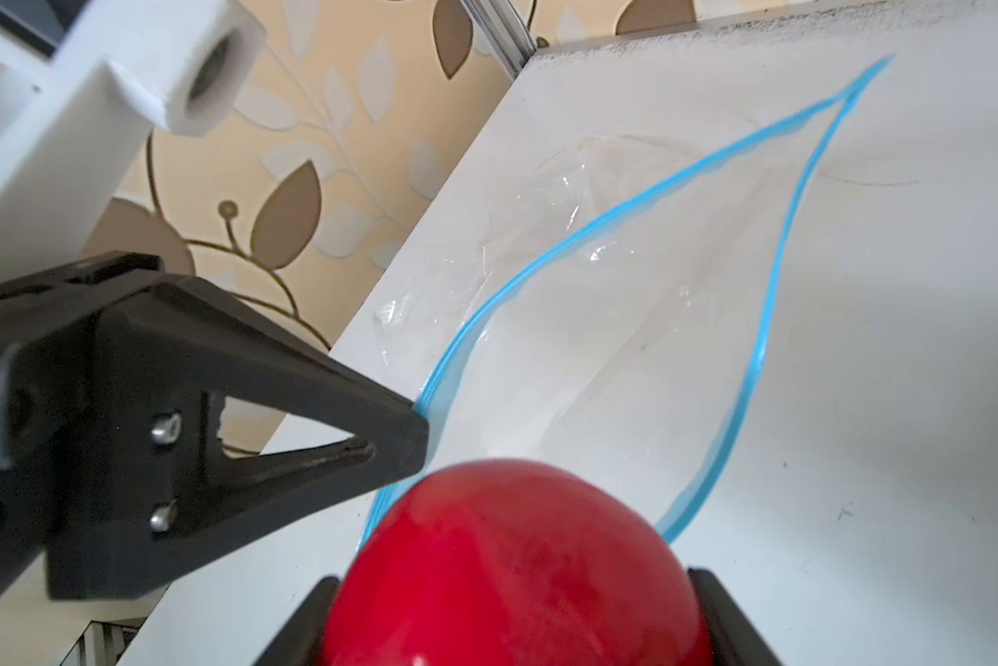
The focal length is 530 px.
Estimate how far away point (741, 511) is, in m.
0.244
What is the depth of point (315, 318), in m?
0.585
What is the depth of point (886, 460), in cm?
22.3
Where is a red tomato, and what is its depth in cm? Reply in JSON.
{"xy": [517, 662], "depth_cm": 6.3}
